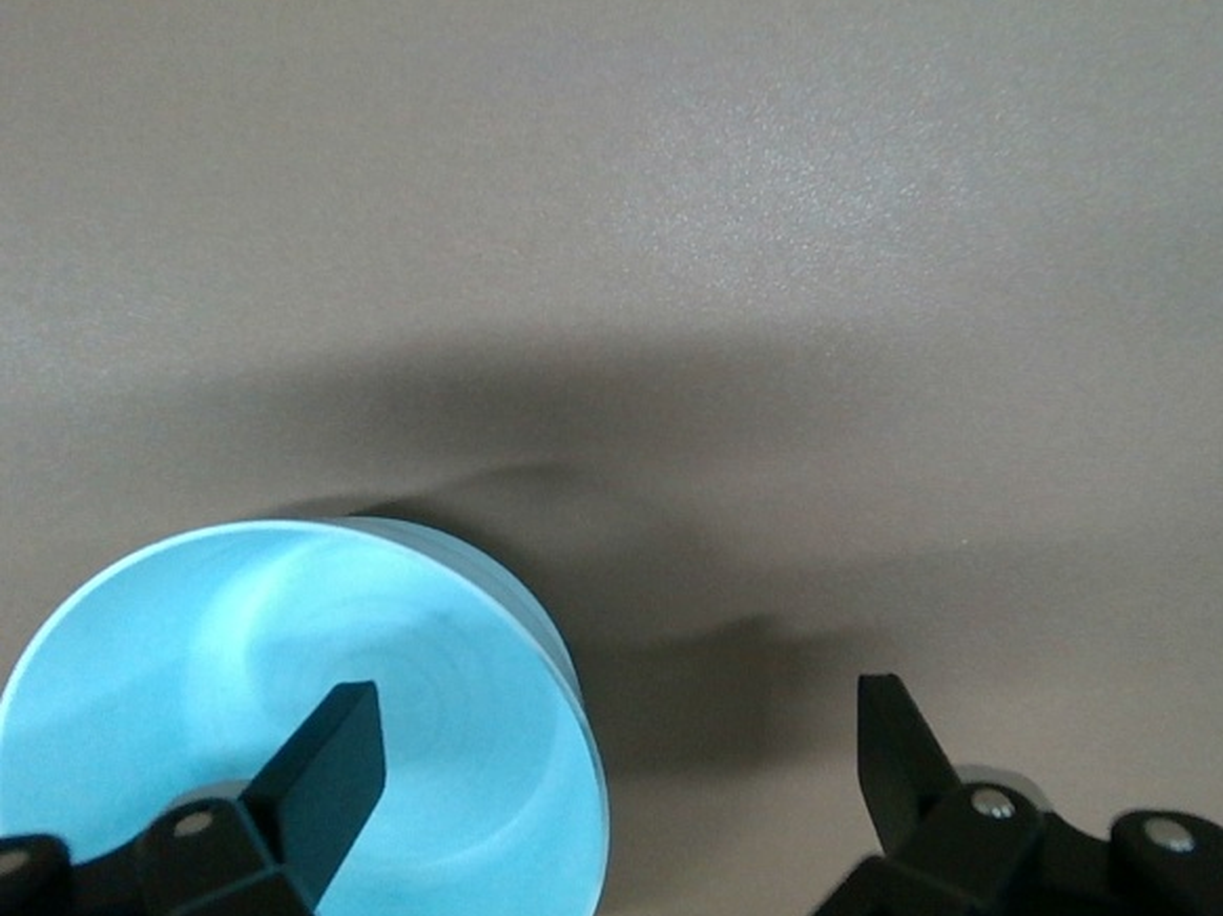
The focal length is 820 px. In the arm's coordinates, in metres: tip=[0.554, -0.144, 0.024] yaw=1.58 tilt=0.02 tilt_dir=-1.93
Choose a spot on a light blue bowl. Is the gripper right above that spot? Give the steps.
Light blue bowl: at (179, 667)
Spot straight below the gripper: (634, 659)
Gap right in the image ≈ -0.103 m
Gap up in the image ≈ 0.004 m
Image right, in the arm's axes = (cos(yaw), sin(yaw)) = (cos(1.58), sin(1.58)) = (-0.009, 1.000)
Image up, in the arm's axes = (-sin(yaw), cos(yaw)) = (-1.000, -0.009)
Move = gap right × image right + gap up × image up = -0.103 × (-0.009, 1.000) + 0.004 × (-1.000, -0.009) = (-0.003, -0.103) m
New position = tip + move = (0.554, -0.144) + (-0.003, -0.103) = (0.551, -0.247) m
Length of the move = √((-0.003)² + (-0.103)²) = 0.103 m
Lined up (within 0.02 m)? 0.103 ≥ 0.02, so no
